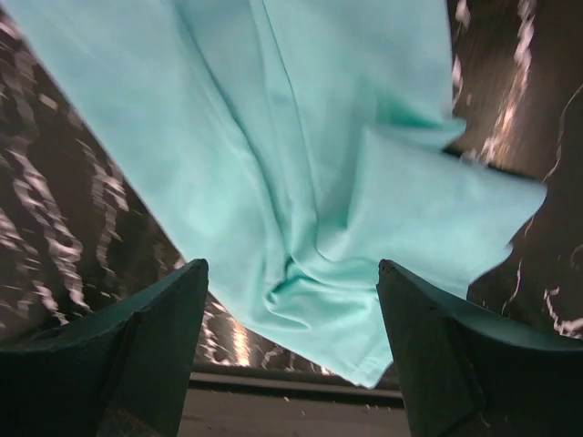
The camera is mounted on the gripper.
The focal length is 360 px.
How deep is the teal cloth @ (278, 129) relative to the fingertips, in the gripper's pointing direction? About 12.2 cm, forward only.
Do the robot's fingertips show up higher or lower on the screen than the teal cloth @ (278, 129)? In the image, the robot's fingertips appear lower than the teal cloth @ (278, 129).
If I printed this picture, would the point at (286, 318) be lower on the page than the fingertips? Yes.
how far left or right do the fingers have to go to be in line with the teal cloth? 0.9 cm to the left, more or less.
